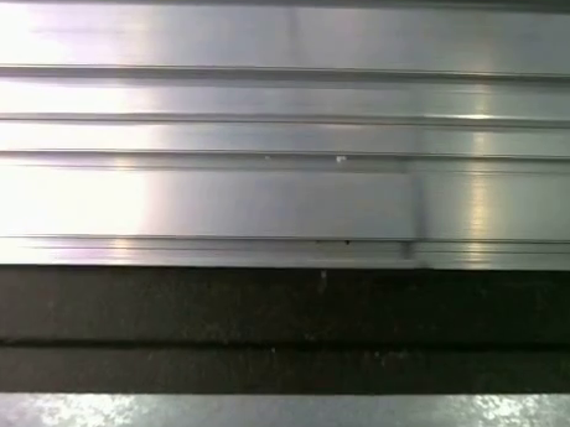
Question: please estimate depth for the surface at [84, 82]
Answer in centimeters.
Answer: 24.3 centimetres, roughly.

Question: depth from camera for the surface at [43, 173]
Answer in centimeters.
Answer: I'd estimate 24.2 centimetres.

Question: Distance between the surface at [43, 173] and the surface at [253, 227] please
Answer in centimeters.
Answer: I get 10.3 centimetres.

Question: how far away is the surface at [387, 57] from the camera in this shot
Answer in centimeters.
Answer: Roughly 23.7 centimetres.

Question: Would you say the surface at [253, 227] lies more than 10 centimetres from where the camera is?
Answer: Yes.

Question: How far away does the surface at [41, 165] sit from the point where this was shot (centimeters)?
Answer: Close to 24.2 centimetres.

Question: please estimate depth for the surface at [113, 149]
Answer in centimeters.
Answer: That's 24.0 centimetres.

